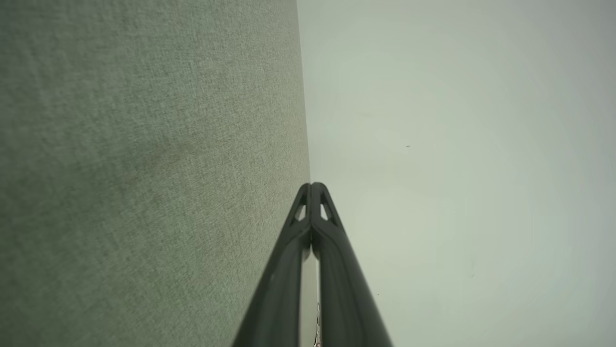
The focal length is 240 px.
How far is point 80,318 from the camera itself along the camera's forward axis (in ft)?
0.34

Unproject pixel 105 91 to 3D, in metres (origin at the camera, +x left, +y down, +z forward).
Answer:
(0.096, -0.036, 0.108)

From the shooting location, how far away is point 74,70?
0.10m

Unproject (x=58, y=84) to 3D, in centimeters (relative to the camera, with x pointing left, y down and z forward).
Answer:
(10.3, -3.5, 9.1)

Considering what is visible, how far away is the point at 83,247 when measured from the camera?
0.10m

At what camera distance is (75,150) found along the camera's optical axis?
9.9cm

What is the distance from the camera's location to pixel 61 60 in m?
0.09

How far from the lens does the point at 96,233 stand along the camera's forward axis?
0.11 metres

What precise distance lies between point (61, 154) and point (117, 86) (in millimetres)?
41

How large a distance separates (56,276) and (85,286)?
0.044 feet

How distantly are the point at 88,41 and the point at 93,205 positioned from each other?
0.07 metres

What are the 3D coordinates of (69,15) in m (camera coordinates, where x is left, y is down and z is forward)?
(0.099, -0.064, 0.090)

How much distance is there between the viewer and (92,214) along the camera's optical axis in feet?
0.35

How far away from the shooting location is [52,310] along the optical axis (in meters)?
0.09

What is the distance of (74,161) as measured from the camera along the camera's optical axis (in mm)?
99
